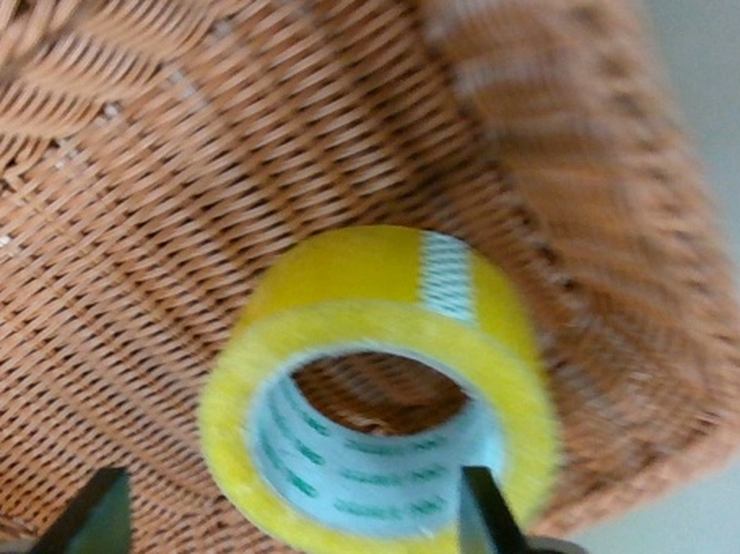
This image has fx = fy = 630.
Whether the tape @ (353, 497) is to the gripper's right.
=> Yes.
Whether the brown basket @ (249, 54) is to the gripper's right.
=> No.
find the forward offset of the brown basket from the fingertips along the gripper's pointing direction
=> 3.0 centimetres.
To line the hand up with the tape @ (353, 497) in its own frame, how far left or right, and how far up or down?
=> 1.7 centimetres right, 3.2 centimetres down.
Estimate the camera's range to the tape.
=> 22.4 centimetres.
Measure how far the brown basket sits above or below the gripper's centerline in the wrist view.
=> 11.7 centimetres up.
